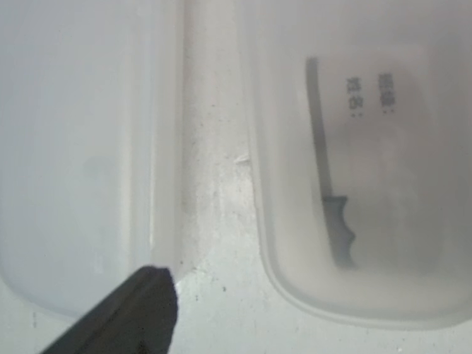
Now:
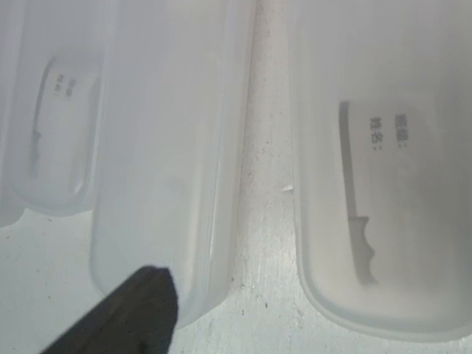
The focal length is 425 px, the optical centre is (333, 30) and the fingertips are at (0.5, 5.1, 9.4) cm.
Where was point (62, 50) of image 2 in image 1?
out of view
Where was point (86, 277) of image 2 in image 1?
out of view
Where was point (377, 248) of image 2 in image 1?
[358, 230]
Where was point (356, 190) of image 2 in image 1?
[331, 166]
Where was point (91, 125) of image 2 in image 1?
out of view
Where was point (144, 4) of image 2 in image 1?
out of view
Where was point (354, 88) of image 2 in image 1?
[324, 41]
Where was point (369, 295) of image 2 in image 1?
[348, 282]
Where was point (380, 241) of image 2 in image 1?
[362, 223]
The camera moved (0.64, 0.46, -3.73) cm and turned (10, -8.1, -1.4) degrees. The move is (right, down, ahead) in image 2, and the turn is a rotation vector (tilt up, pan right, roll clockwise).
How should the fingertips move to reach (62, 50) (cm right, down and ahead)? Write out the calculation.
Match in image 1: out of view, so can't triangulate
Depth ≈ 22.6 cm
Right of the camera = (x − centre x) × depth ÷ focal length = (62 − 333) × 22.6 ÷ 425 = -14.4 cm
Down from the camera = (y − centre y) × depth ÷ focal length = (50 − 30) × 22.6 ÷ 425 = 1.1 cm
Offset = (right, down, depth) − fingertips = (-14.4, 1.1, 22.6) − (0.5, 5.1, 9.4) = (-14.9, -4.0, 13.2) cm
Between the fingers? no
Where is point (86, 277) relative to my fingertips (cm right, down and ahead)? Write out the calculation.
Match in image 1: out of view, so can't triangulate
Depth ≈ 21.8 cm
Right of the camera ≈ -12.8 cm
Down from the camera ≈ 11.9 cm
Offset = (right, down, depth) − fingertips = (-12.8, 11.9, 21.8) − (0.5, 5.1, 9.4) = (-13.3, 6.8, 12.4) cm
Between the fingers? no
